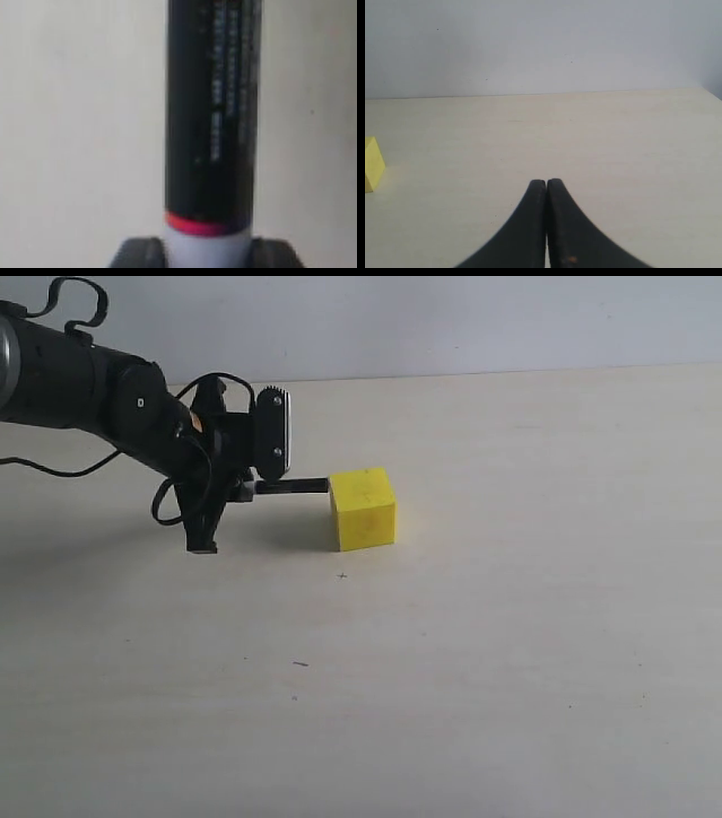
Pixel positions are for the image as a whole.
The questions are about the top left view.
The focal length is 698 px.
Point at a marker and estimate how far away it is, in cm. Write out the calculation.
Position in the image: (217, 52)
Edges: (166, 136), (254, 137)
Size in the image = sqrt((254 - 166)^2 + (137 - 136)^2) = 88 px
Actual size ≈ 1.3 cm
Depth = focal length * actual size / size in the image = 698 * 1.3 / 88 = 10.3 cm
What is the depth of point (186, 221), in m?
0.106
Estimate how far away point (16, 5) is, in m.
0.207
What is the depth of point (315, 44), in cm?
16.0
